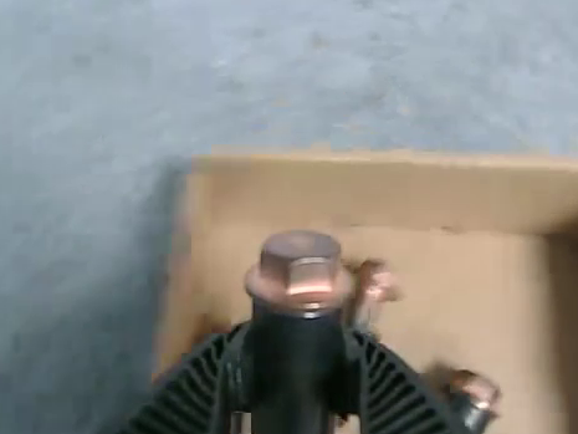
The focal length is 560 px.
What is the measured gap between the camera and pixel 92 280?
0.769 feet

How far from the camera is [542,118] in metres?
0.251

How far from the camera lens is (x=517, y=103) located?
256 mm

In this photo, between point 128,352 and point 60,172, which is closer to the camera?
point 128,352

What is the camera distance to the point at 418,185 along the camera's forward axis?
0.653ft

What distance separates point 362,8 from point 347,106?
0.062 m

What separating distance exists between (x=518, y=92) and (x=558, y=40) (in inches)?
1.60

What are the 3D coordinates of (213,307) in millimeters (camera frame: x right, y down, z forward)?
(-29, 35, 219)

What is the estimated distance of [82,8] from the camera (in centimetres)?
30.2

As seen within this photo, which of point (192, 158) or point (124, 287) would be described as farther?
point (192, 158)

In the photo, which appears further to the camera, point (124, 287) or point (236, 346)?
point (124, 287)

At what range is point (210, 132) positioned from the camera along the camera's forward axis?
26.3 cm

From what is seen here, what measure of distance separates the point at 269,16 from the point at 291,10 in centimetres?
1.2

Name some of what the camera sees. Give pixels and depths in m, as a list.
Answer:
- black sleeve [289,402]: 0.114 m
- cardboard box [410,182]: 0.197 m
- copper bolt [296,269]: 0.107 m

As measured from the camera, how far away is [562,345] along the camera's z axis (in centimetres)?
20.4

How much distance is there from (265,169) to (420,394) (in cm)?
11.3

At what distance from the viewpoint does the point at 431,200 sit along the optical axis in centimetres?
20.7

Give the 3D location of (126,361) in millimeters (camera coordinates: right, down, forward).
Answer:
(-62, 55, 218)
